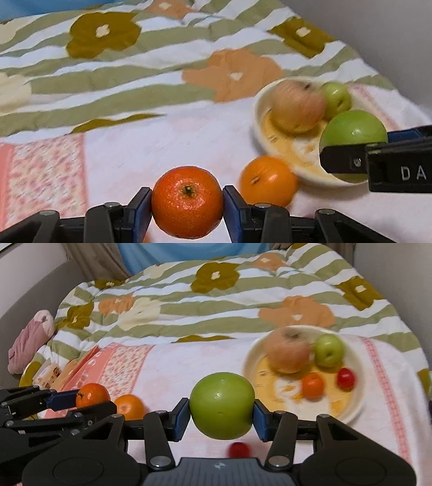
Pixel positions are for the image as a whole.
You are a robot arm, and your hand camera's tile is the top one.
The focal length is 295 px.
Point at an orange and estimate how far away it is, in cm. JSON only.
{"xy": [267, 180], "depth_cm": 27.1}
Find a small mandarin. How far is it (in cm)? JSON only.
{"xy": [187, 201], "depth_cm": 13.1}
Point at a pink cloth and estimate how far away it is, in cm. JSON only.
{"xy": [153, 146], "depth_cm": 37.0}
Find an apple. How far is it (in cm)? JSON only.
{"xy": [353, 132], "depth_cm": 17.1}
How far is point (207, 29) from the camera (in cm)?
91.4
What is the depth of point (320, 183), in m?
0.296
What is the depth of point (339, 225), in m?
0.088
